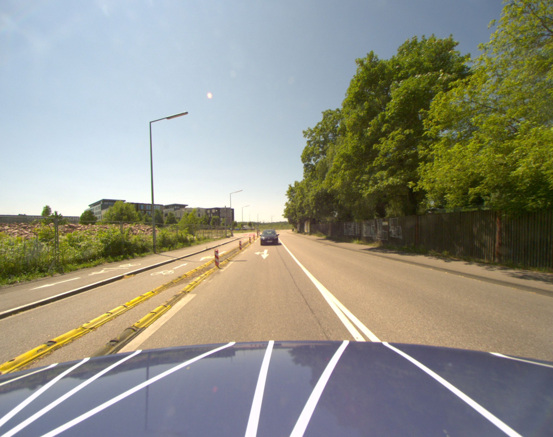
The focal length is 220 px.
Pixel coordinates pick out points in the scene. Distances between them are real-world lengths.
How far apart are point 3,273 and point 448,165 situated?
50.0 ft

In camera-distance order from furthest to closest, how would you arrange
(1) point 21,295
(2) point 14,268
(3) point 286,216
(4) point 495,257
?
(3) point 286,216 → (4) point 495,257 → (2) point 14,268 → (1) point 21,295

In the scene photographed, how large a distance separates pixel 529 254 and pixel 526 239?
0.52 meters

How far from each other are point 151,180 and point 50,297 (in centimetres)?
961

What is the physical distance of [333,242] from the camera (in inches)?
861

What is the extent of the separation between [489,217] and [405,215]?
5.89m

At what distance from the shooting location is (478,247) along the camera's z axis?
362 inches

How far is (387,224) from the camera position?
15179 millimetres

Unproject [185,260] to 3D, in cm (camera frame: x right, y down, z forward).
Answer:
(-519, 241, 1232)

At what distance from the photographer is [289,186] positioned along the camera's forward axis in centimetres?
5472

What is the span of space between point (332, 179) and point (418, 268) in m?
9.07

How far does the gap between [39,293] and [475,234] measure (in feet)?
49.7

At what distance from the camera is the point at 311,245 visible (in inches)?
815

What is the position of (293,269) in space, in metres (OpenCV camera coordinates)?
(0.69, 2.07, 8.94)

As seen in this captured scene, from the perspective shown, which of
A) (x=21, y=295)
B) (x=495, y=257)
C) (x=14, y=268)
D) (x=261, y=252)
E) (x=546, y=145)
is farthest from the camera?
(x=261, y=252)

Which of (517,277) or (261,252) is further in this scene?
(261,252)

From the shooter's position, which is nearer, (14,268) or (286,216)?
(14,268)

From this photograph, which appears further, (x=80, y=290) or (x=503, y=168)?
(x=503, y=168)

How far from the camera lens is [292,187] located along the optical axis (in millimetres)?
53511

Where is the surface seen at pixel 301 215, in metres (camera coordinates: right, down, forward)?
(4.42, -0.42, 40.26)

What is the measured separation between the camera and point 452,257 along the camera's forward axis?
10.2 meters

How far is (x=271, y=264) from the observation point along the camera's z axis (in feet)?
33.4

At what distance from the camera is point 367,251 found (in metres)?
14.0
